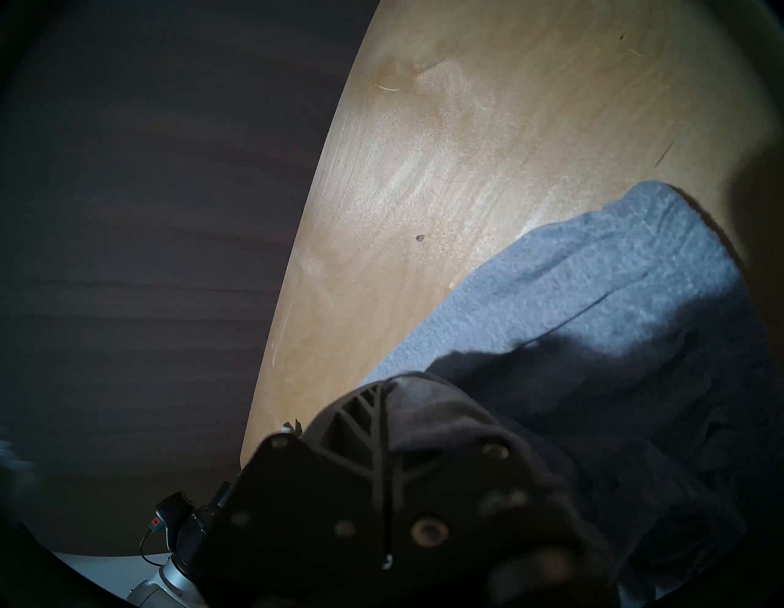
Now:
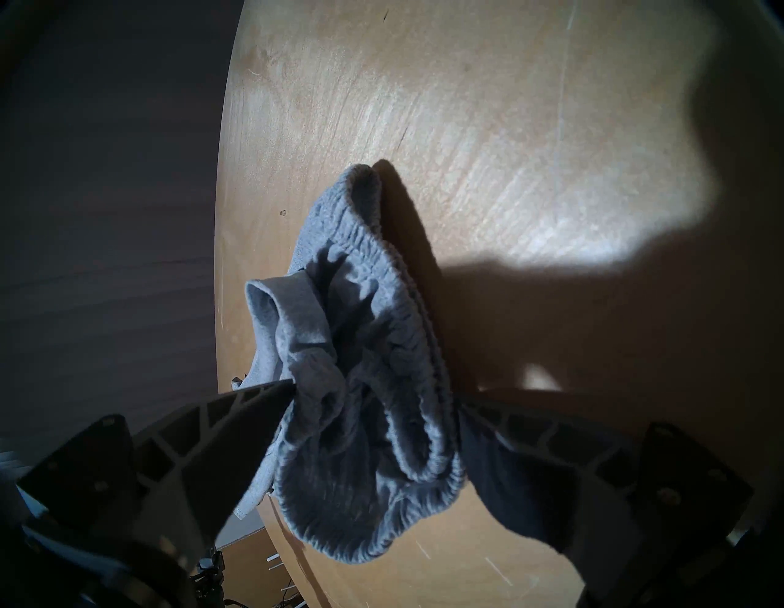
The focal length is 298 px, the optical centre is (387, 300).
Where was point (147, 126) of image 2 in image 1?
[218, 149]
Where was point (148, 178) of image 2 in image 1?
[210, 201]
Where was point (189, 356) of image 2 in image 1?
[213, 384]
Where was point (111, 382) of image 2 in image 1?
[128, 397]
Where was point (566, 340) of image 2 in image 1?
out of view
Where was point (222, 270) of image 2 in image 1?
[291, 300]
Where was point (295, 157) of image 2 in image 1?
[453, 175]
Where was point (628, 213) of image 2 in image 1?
out of view
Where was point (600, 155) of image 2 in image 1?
out of view
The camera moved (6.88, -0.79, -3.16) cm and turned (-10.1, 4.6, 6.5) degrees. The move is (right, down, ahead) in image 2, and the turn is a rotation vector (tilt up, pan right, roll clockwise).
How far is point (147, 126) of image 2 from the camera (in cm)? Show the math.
Match in image 1: (218, 149)
Lens distortion: too large to triangulate
Depth by eye: about 61.1 cm
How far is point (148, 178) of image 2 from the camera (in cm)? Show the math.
Match in image 1: (210, 201)
Lens distortion: too large to triangulate
Depth by eye: about 70.8 cm
